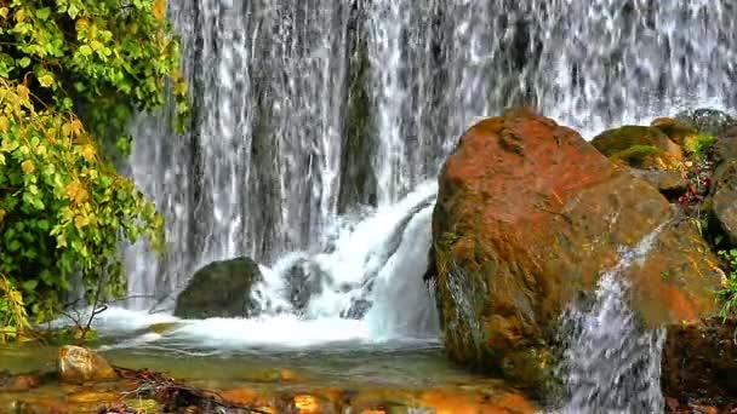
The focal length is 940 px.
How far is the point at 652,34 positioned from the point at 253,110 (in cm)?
489

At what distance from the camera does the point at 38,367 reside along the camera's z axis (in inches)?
248

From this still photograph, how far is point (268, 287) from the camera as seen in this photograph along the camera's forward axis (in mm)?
9234

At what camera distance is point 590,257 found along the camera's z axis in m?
6.25

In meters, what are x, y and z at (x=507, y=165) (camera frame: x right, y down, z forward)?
(1.04, -0.31, 7.01)

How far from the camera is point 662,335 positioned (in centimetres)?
579

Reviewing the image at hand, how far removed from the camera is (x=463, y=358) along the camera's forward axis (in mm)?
6480

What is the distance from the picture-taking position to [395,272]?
8.57 meters

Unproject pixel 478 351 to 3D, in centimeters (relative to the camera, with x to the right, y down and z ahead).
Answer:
(73, 97, 629)

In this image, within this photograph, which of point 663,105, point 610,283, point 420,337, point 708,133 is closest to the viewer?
point 610,283

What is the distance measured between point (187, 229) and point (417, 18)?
12.5 feet

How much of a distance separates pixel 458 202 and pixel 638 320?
1.53 metres

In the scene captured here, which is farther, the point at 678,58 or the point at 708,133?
the point at 678,58

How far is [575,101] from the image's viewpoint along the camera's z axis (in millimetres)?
11297

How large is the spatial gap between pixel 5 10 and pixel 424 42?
5595 millimetres

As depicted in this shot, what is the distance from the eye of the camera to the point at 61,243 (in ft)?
22.7

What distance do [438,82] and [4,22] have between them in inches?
218

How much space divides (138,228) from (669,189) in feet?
13.9

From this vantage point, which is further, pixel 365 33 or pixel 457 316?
pixel 365 33

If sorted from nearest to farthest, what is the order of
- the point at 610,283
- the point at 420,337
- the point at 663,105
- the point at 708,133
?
the point at 610,283 → the point at 420,337 → the point at 708,133 → the point at 663,105

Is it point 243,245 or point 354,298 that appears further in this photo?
point 243,245

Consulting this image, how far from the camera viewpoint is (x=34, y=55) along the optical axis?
303 inches

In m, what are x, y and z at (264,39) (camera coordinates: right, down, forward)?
(-1.24, -2.01, 11.25)
